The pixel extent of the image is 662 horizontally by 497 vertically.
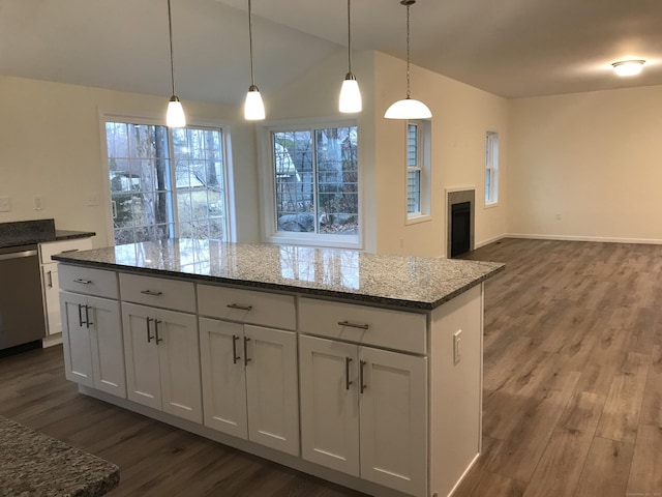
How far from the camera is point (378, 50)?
5.77 meters

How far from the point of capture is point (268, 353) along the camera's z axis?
2.43 m

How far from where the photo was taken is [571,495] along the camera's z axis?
2.24 meters

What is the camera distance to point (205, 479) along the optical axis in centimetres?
243

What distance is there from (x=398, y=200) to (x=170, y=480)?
4.58 metres

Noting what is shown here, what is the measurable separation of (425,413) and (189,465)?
1.22 m

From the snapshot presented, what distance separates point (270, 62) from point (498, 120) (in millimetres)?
5344

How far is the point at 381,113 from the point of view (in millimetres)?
5965

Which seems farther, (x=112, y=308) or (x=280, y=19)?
(x=280, y=19)

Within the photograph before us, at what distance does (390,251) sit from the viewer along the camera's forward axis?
6.40m

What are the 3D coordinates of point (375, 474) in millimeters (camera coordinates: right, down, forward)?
(182, 916, 2180)

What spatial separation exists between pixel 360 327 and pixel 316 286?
0.26 metres

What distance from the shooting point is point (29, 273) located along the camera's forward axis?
4.15 m

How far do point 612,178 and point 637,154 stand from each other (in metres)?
0.53

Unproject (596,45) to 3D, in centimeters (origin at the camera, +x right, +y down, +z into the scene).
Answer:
(293, -224, 594)

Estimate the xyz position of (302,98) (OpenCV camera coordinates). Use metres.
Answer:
(-0.34, -1.80, 6.46)

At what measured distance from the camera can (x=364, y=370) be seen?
2.14 meters

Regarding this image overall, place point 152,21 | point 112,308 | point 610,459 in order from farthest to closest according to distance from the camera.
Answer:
point 152,21, point 112,308, point 610,459

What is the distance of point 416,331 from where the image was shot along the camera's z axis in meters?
1.99

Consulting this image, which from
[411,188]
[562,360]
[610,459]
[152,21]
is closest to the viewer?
[610,459]

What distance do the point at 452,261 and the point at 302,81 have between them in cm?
436

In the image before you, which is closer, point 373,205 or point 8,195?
point 8,195
